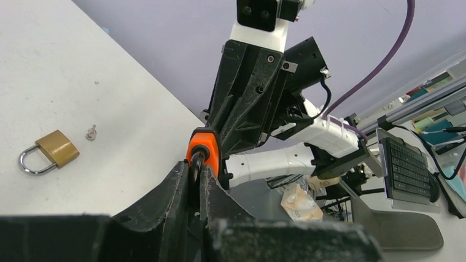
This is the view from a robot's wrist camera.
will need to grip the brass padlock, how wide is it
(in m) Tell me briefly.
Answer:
The width across the brass padlock works out to 0.061 metres.
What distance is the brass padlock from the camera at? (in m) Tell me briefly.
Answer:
In camera coordinates, the brass padlock has a depth of 0.516 metres.
